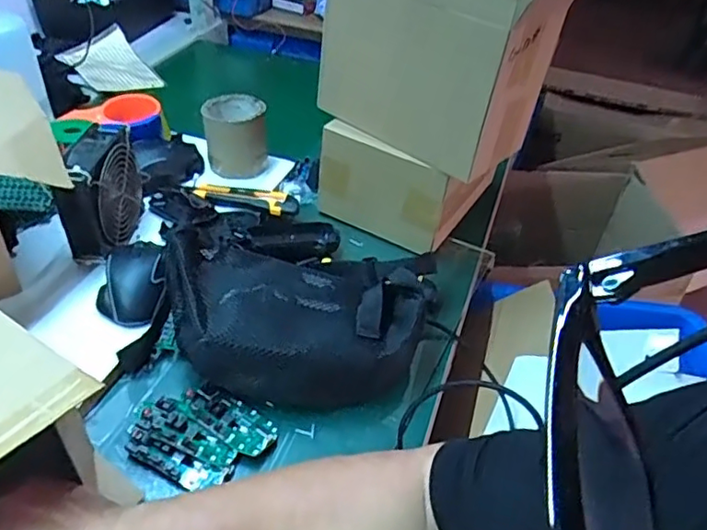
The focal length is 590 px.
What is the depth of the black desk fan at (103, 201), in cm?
66.8
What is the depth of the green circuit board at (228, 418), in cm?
53.1
